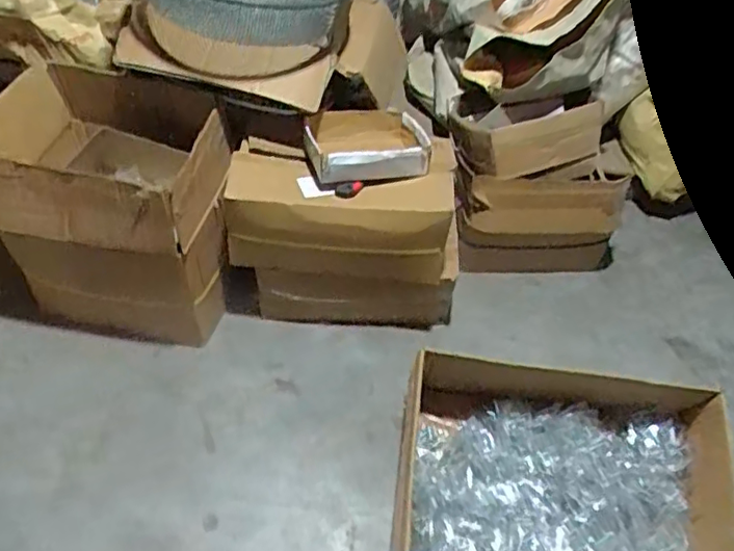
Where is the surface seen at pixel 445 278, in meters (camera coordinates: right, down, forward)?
(0.168, 0.006, 1.368)

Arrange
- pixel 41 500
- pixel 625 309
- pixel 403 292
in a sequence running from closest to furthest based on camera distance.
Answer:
1. pixel 41 500
2. pixel 403 292
3. pixel 625 309

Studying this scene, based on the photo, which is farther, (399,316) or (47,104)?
(399,316)

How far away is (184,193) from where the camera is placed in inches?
44.31

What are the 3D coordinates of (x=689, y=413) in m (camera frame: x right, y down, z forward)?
(0.614, 0.262, 1.215)

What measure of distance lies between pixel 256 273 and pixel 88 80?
0.490 m

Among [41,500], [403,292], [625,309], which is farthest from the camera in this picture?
[625,309]

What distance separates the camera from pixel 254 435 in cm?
128.9

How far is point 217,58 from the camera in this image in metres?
1.132

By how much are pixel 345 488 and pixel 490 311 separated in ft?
1.832

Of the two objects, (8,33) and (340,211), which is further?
(8,33)

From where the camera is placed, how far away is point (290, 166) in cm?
127.7

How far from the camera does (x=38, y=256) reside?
1.212 metres

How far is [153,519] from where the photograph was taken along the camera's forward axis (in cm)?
118.4

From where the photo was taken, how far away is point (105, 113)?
4.209 ft

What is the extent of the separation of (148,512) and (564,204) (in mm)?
1076

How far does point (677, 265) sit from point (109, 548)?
147.9 centimetres

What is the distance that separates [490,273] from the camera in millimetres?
1588

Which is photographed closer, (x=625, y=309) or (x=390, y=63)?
(x=390, y=63)

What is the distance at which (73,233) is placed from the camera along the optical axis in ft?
3.791

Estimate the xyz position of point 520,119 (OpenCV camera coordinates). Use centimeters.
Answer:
(33.0, -33.7, 137.4)

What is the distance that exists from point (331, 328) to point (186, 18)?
2.313 ft

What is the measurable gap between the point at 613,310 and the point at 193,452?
103.8 cm
